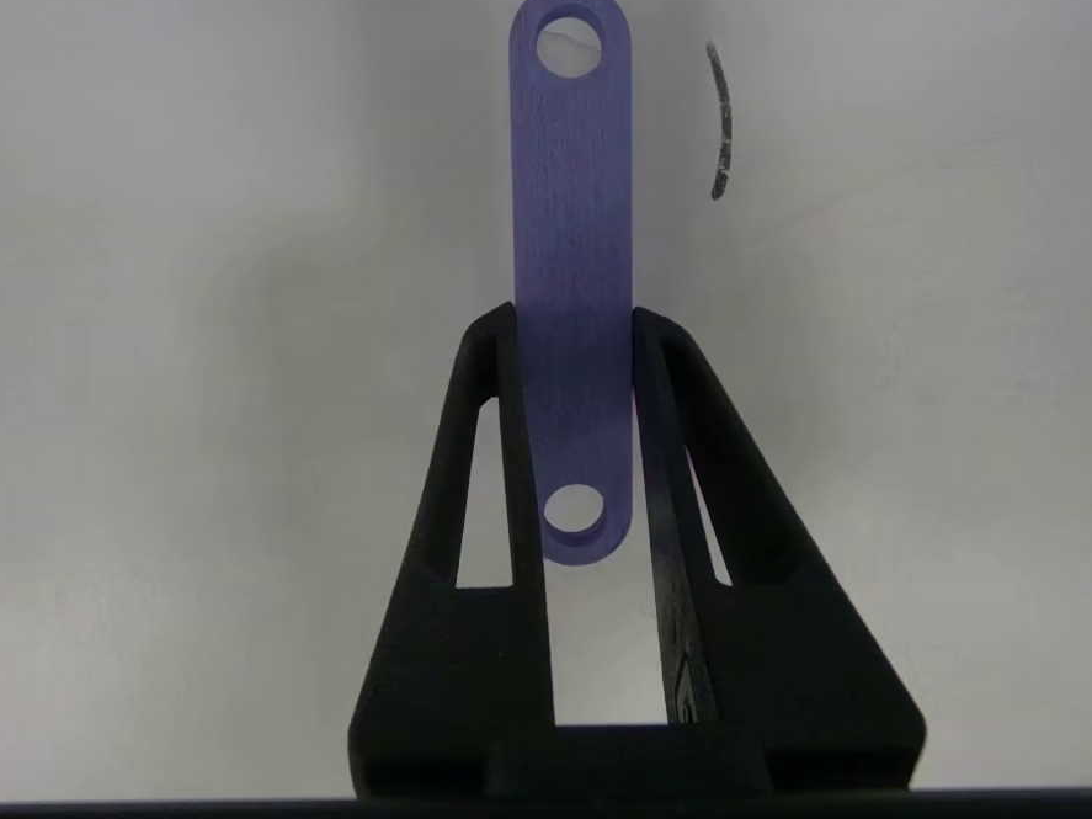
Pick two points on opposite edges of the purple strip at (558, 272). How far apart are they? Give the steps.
True span ≈ 1.8 cm
Edges: (515, 272), (630, 272)
Span in the image = 630 − 515 = 115 px
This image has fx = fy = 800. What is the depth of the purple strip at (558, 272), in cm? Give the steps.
Depth = focal length × true span / span in the image = 800 × 1.8 / 115 = 12.5 cm
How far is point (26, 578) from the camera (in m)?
0.15
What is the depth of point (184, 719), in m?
0.16
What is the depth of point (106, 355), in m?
0.15
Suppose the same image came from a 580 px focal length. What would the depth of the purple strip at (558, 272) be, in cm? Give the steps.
Depth = focal length × true span / span in the image = 580 × 1.8 / 115 = 9.1 cm
